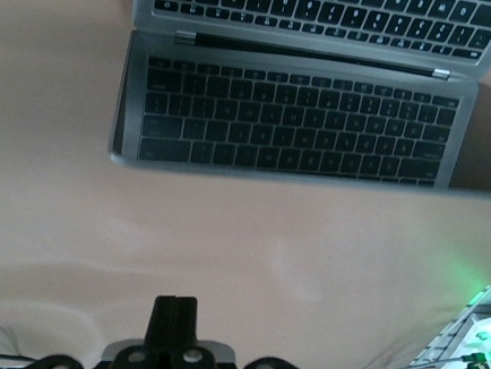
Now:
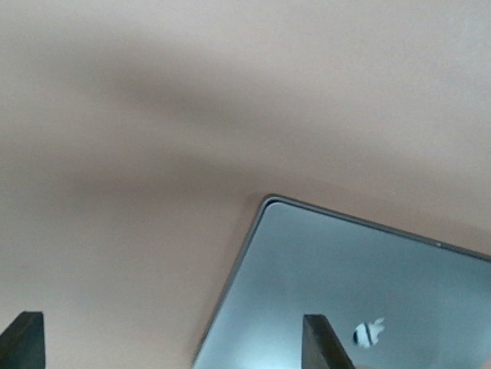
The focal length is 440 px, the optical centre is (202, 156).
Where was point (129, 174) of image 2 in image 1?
out of view
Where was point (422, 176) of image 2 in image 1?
out of view
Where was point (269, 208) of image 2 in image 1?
out of view
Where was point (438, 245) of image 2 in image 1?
out of view
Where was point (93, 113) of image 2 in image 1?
out of view
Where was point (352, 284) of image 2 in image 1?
out of view
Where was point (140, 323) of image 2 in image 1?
out of view
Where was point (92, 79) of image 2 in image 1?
out of view
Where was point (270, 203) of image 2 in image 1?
out of view
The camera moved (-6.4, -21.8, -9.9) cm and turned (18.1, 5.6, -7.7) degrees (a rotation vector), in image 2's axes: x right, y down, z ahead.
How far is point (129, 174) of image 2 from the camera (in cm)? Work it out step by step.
Match in image 1: out of view, so can't triangulate
Estimated depth ≈ 35.6 cm
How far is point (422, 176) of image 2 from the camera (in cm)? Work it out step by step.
Match in image 1: out of view, so can't triangulate
Estimated depth ≈ 38.4 cm
